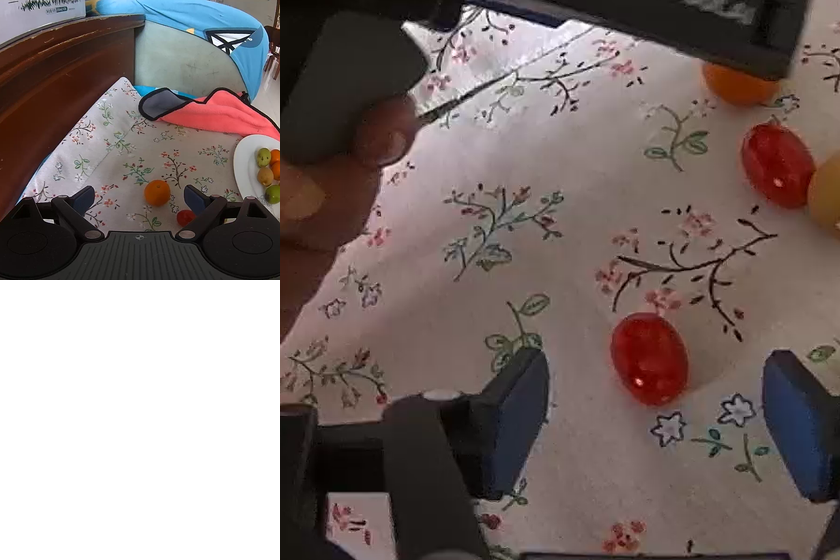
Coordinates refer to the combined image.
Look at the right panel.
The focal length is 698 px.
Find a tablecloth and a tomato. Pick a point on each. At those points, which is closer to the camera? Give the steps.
Tablecloth: pixel (569, 246), depth ≈ 22.9 cm
Tomato: pixel (776, 164), depth ≈ 20.6 cm
Comparison: 20.6 < 22.9
Closer to the camera: tomato
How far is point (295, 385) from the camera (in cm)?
22.4
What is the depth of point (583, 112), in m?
0.272
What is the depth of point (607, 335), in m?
0.204
